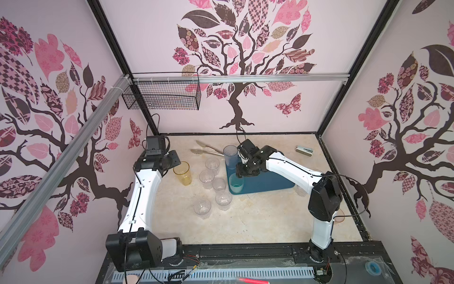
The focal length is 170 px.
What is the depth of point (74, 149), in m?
0.580
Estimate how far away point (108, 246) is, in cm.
38.0
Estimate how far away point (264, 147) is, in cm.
65.5
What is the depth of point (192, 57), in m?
0.859
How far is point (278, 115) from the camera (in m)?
1.171
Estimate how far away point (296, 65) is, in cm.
91.3
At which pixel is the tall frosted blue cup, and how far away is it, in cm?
(230, 152), 101.2 cm
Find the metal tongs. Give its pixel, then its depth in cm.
(209, 149), 113.7 cm
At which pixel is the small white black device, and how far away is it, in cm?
(308, 152), 110.9 cm
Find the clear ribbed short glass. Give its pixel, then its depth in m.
(202, 207), 0.886 m
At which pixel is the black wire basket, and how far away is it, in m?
(182, 95), 0.817 m
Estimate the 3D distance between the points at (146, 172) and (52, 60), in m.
0.466
